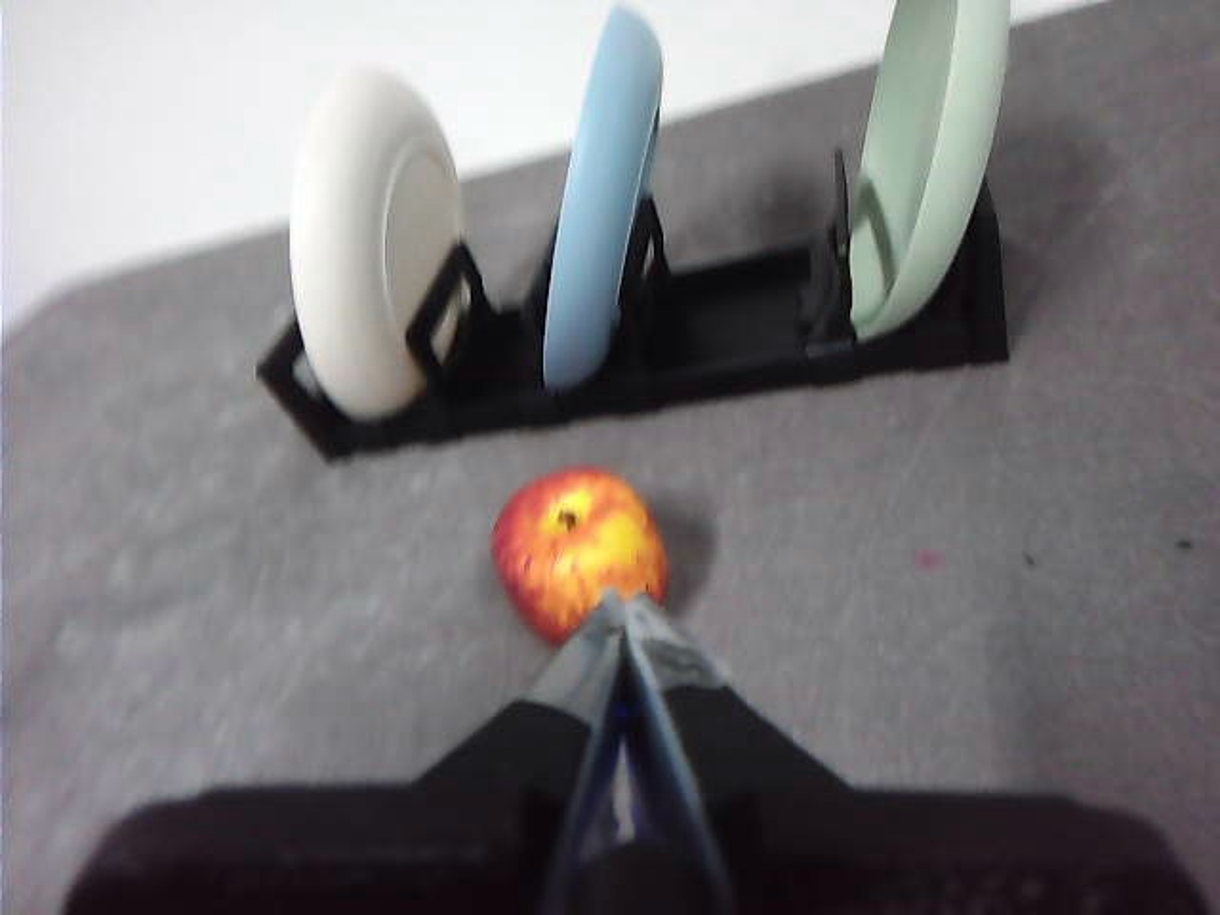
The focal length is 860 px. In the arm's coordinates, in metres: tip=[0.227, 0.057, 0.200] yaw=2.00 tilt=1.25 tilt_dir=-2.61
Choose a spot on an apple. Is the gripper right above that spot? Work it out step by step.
Apple: at (580, 551)
Going straight down, the gripper lands: below the image
Gap right in the image ≈ -0.055 m
Gap up in the image ≈ 0.143 m
Image right, in the arm's axes = (cos(yaw), sin(yaw)) = (cos(2.00), sin(2.00)) = (-0.416, 0.909)
Image up, in the arm's axes = (-sin(yaw), cos(yaw)) = (-0.909, -0.416)
Move = gap right * image right + gap up * image up = -0.055 * (-0.416, 0.909) + 0.143 * (-0.909, -0.416) = (-0.107, -0.109) m
Goal = tip + move = (0.227, 0.057) + (-0.107, -0.109) = (0.120, -0.052) m
Distance to move = sqrt((-0.107)^2 + (-0.109)^2) = 0.153 m
Lined up (within 0.02 m)? 0.153 >= 0.02, so no
